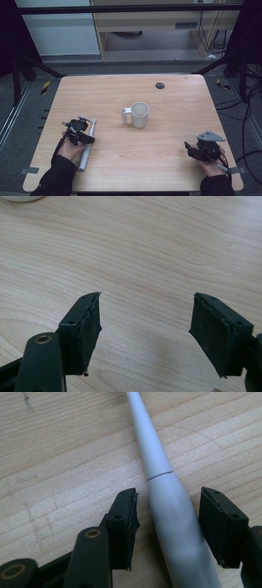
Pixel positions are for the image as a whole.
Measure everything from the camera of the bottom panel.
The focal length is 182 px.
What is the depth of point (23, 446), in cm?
11.1
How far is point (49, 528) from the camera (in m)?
0.108
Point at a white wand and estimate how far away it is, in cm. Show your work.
Position in the image: (169, 513)
Opposite edges: (149, 501), (184, 489)
Size in the image = sqrt((184 - 149)^2 + (501 - 489)^2) = 37 px
True size ≈ 2.0 cm
Distance from the camera = focal length * true size / size in the image = 182 * 2.0 / 37 = 9.8 cm
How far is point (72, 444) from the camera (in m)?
0.112
